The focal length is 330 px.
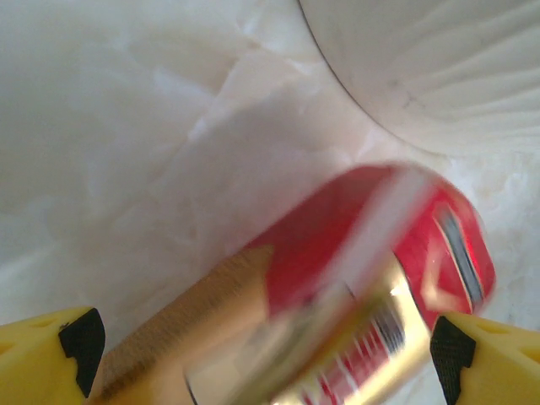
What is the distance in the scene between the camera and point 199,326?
3.75 inches

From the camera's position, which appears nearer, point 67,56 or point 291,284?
point 291,284

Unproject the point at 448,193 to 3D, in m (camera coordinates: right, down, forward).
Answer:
(0.060, -0.004, 0.108)

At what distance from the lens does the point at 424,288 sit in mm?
101

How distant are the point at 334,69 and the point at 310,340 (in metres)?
0.126

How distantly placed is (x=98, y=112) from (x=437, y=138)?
15.2cm

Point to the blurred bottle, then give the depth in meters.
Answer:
(354, 288), 0.097 meters

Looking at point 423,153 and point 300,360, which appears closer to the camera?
point 300,360

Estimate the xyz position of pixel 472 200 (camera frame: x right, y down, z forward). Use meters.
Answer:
(0.130, -0.003, 0.207)

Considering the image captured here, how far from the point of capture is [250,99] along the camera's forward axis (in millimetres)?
147

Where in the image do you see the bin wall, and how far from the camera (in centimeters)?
(439,68), 11.9 centimeters

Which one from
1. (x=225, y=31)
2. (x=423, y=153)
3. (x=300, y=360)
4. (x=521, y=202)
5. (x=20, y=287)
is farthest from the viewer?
(x=521, y=202)

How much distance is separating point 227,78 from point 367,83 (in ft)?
0.209

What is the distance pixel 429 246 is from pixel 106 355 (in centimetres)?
12.0

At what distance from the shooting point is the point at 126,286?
0.130 metres

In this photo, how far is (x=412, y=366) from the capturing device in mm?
101

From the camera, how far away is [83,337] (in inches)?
3.31

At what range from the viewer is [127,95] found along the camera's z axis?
12.7 centimetres

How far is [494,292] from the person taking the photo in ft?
0.718
